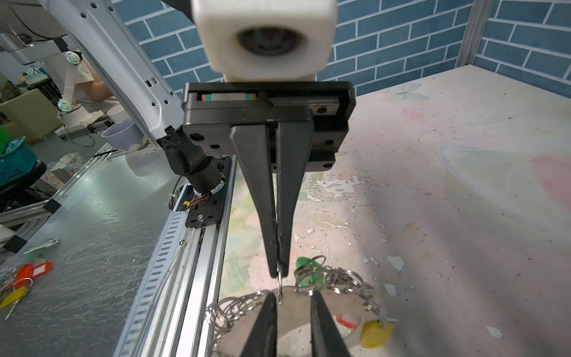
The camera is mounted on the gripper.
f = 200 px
**Distance of point (407,278) from the lens, in centimetres?**
25.0cm.

**So is point (458,26) further from the camera than 30cm, would you say? Reply YES or NO.**
YES.

**How much more distant from the viewpoint is point (511,48) than point (336,91), in centimetres?**
41.2cm.

**Point (451,259) — depth, in centimetres?**
25.3cm.

